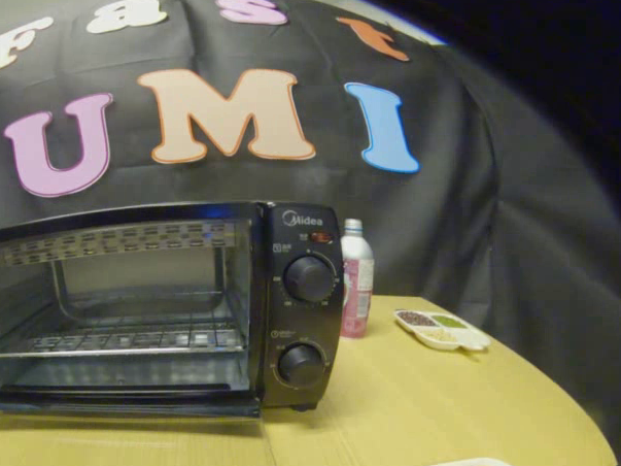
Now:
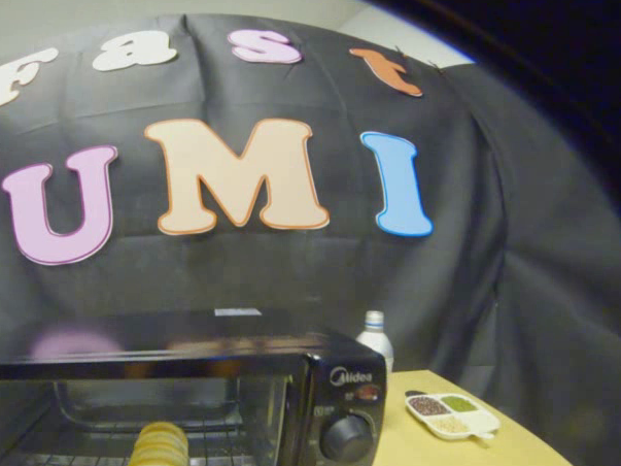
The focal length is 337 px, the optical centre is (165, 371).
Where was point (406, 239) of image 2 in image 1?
[393, 174]
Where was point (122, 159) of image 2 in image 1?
[117, 103]
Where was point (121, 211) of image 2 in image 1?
[117, 146]
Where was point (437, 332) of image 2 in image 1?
[427, 261]
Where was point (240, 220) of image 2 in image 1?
[229, 150]
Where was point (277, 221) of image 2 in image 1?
[265, 151]
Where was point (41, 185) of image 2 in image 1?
[42, 129]
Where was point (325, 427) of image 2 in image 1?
[286, 264]
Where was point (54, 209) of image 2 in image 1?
[54, 148]
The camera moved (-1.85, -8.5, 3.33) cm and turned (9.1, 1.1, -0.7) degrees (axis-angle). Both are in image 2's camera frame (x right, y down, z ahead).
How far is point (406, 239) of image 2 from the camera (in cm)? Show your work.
Match in image 1: (393, 174)
Lens distortion: too large to triangulate
Estimated depth ≈ 52.9 cm
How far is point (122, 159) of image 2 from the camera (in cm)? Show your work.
Match in image 1: (117, 103)
Lens distortion: too large to triangulate
Estimated depth ≈ 55.0 cm
